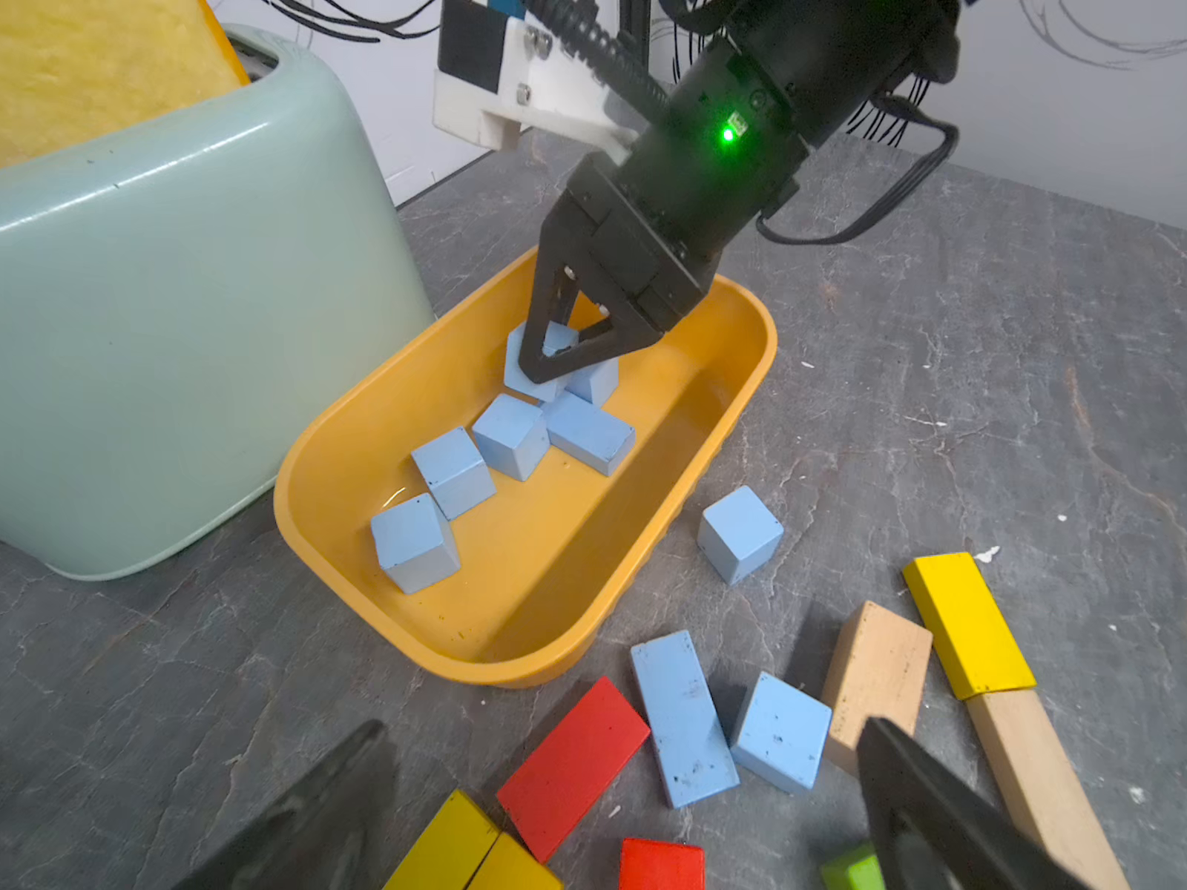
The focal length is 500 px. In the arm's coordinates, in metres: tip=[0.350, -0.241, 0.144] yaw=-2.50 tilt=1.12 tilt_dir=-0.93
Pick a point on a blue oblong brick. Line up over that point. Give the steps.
Blue oblong brick: pixel (684, 716)
Where the gripper would land: (624, 794)
Error right in the picture ~ 0.026 m
Error up in the picture ~ 0.024 m
Picture right, in the arm's axes = (cos(yaw), sin(yaw)) = (cos(-2.50), sin(-2.50)) = (-0.801, -0.598)
Picture up, in the arm's axes = (-sin(yaw), cos(yaw)) = (0.598, -0.801)
Move = error right * picture right + error up * picture up = 0.026 * (-0.801, -0.598) + 0.024 * (0.598, -0.801) = (-0.006, -0.035) m
Target = tip + move = (0.350, -0.241) + (-0.006, -0.035) = (0.344, -0.276) m
Distance to move = sqrt((-0.006)**2 + (-0.035)**2) = 0.036 m
Lined up before moving (within 0.02 m)? 0.036 >= 0.02, so no
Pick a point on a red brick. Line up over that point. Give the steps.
Red brick: pixel (570, 762)
Where the gripper would land: (624, 794)
Error right in the picture ~ -0.021 m
Error up in the picture ~ 0.008 m
Picture right, in the arm's axes = (cos(yaw), sin(yaw)) = (cos(-2.50), sin(-2.50)) = (-0.801, -0.598)
Picture up, in the arm's axes = (-sin(yaw), cos(yaw)) = (0.598, -0.801)
Move = error right * picture right + error up * picture up = -0.021 * (-0.801, -0.598) + 0.008 * (0.598, -0.801) = (0.022, 0.006) m
Target = tip + move = (0.350, -0.241) + (0.022, 0.006) = (0.372, -0.235) m
Distance to move = sqrt(0.022**2 + 0.006**2) = 0.023 m
Lined up before moving (within 0.02 m)? 0.023 >= 0.02, so no
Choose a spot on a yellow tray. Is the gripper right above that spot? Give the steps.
Yellow tray: pixel (527, 672)
Where the gripper would land: (624, 794)
Error right in the picture ~ -0.033 m
Error up in the picture ~ 0.029 m
Picture right, in the arm's axes = (cos(yaw), sin(yaw)) = (cos(-2.50), sin(-2.50)) = (-0.801, -0.598)
Picture up, in the arm's axes = (-sin(yaw), cos(yaw)) = (0.598, -0.801)
Move = error right * picture right + error up * picture up = -0.033 * (-0.801, -0.598) + 0.029 * (0.598, -0.801) = (0.044, -0.003) m
Target = tip + move = (0.350, -0.241) + (0.044, -0.003) = (0.394, -0.244) m
Distance to move = sqrt(0.044**2 + (-0.003)**2) = 0.044 m
Lined up (within 0.02 m)? 0.044 >= 0.02, so no
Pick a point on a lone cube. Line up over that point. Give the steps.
Lone cube: pixel (740, 531)
Where the gripper would land: (624, 794)
Error right in the picture ~ 0.057 m
Error up in the picture ~ 0.098 m
Picture right, in the arm's axes = (cos(yaw), sin(yaw)) = (cos(-2.50), sin(-2.50)) = (-0.801, -0.598)
Picture up, in the arm's axes = (-sin(yaw), cos(yaw)) = (0.598, -0.801)
Move = error right * picture right + error up * picture up = 0.057 * (-0.801, -0.598) + 0.098 * (0.598, -0.801) = (0.013, -0.113) m
Target = tip + move = (0.350, -0.241) + (0.013, -0.113) = (0.363, -0.354) m
Distance to move = sqrt(0.013**2 + (-0.113)**2) = 0.114 m
Lined up before moving (within 0.02 m)? 0.114 >= 0.02, so no
